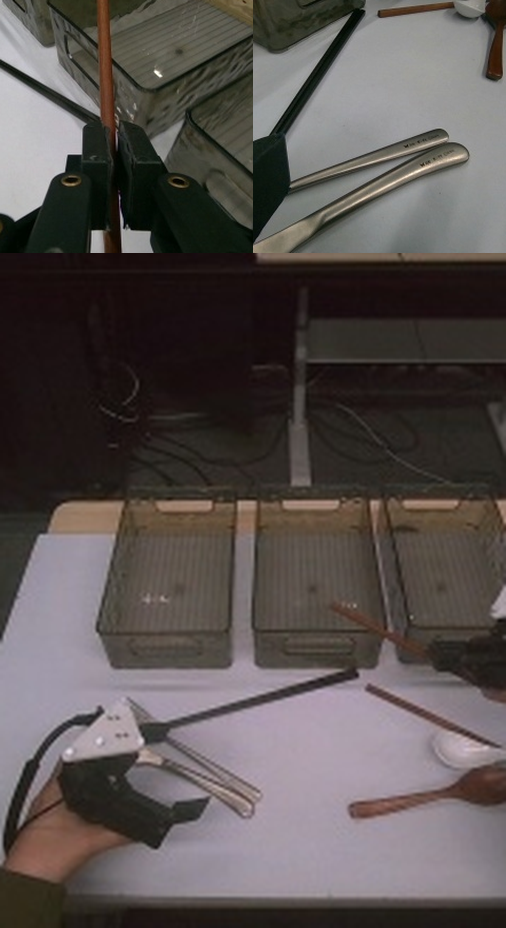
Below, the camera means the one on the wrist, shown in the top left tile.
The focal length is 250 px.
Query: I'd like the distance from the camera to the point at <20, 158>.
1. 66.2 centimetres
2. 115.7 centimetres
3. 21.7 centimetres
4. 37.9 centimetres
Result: 3
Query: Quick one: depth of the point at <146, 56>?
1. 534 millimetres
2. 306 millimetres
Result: 2
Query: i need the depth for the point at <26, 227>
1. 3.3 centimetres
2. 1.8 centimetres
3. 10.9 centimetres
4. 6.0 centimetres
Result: 4
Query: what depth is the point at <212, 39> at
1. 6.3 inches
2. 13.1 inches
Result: 2
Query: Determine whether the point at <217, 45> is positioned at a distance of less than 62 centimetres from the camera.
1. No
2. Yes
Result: 2
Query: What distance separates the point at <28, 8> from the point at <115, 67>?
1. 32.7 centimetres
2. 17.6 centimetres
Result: 2
